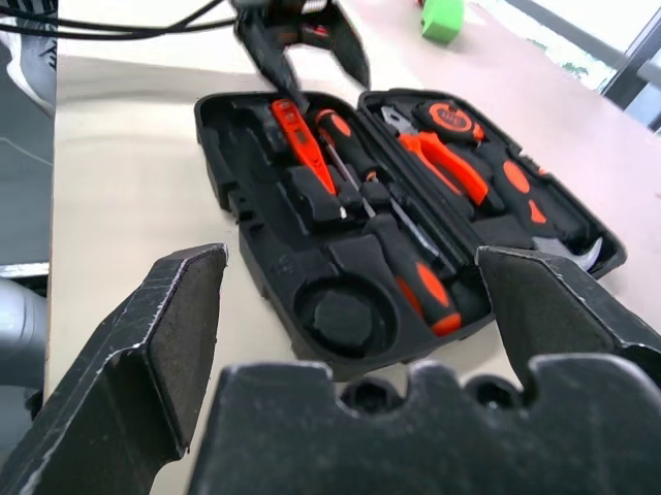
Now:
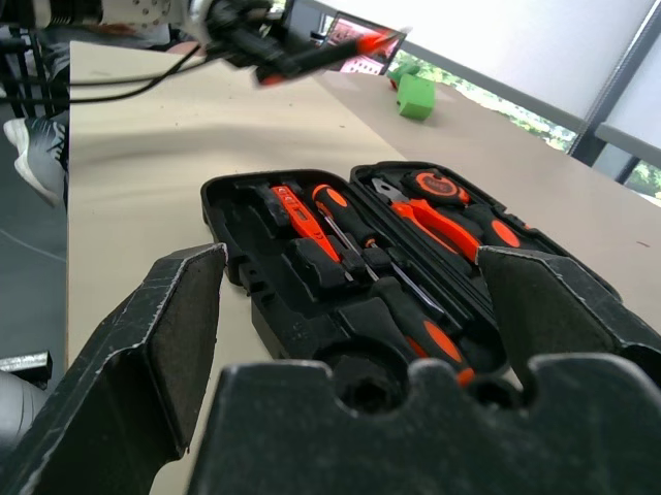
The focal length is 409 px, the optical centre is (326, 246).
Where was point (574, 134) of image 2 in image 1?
[615, 71]
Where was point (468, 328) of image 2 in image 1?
[462, 272]
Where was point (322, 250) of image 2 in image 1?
[319, 180]
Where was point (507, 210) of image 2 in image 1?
[523, 152]
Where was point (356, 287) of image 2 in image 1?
[351, 222]
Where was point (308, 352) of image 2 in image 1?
[292, 286]
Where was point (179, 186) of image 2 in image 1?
[174, 101]
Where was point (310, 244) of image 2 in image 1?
[306, 174]
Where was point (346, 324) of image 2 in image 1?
[335, 260]
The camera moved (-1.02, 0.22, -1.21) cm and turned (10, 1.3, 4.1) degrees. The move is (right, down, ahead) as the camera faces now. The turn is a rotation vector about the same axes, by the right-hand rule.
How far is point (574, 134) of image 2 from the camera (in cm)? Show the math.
Match in image 1: (615, 71)
Lens distortion: small
Corrected for the turn = (615, 71) rotated by (-10, -1.3, -4.1) degrees = (575, 134)
Disparity in x = 575 - 574 = 1 px, too small to triangulate
Depth ≈ 81.3 cm
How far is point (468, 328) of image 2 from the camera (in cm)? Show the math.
Match in image 1: (462, 272)
Lens distortion: small
Corrected for the turn = (462, 272) rotated by (-10, -1.3, -4.1) degrees = (459, 335)
Disparity in x = 459 - 468 = -9 px, too small to triangulate
Depth ≈ 27.3 cm
